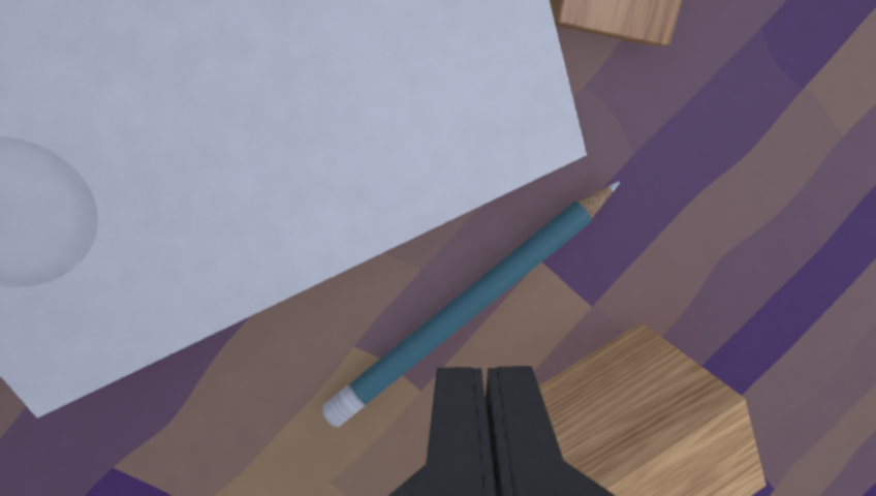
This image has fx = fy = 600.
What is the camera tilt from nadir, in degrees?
28
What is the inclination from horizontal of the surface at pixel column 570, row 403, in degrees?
90
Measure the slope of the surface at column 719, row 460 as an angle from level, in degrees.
0
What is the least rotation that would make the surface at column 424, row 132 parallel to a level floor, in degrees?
0
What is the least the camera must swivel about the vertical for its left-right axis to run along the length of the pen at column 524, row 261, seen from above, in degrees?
35
